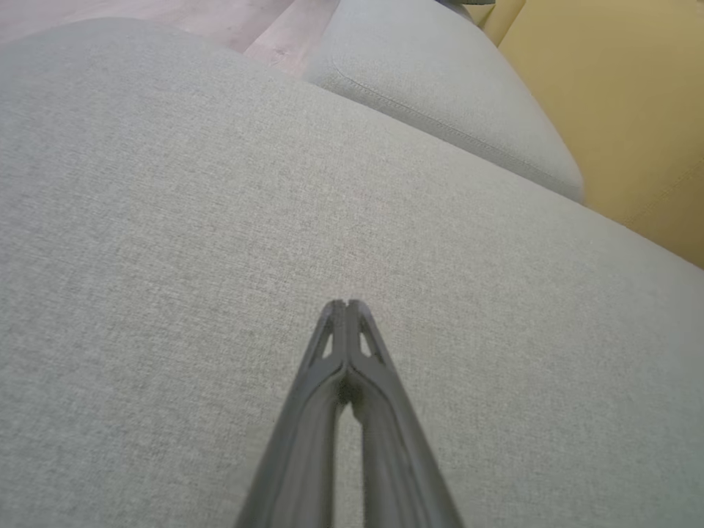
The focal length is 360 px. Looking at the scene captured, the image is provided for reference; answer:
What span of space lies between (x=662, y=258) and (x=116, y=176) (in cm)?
60.1

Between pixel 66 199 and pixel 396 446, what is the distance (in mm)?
211

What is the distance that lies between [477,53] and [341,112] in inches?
29.67

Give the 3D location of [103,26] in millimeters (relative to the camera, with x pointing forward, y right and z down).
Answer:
(331, -236, -226)

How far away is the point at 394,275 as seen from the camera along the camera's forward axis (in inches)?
9.18

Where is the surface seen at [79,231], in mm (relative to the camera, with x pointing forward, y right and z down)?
(174, -137, -17)

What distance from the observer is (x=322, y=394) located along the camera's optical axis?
0.070 metres

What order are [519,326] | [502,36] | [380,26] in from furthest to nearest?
[502,36], [380,26], [519,326]

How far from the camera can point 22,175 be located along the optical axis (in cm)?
18.3

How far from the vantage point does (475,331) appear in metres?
0.230

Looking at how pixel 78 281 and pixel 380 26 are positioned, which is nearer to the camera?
pixel 78 281

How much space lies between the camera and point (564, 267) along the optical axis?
1.050ft

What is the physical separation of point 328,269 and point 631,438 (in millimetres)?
226

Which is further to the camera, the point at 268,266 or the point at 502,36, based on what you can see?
the point at 502,36

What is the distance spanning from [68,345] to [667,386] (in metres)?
0.392

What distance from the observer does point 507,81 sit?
86.7 cm

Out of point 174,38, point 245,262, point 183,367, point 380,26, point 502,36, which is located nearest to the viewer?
point 183,367

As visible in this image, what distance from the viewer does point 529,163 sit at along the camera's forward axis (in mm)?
637

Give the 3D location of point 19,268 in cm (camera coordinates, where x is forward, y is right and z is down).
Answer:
(15.3, -15.0, 0.2)

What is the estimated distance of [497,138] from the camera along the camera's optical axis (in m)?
0.626

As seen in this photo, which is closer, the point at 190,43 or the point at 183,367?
the point at 183,367

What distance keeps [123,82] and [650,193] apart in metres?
0.785

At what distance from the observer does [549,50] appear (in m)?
1.062
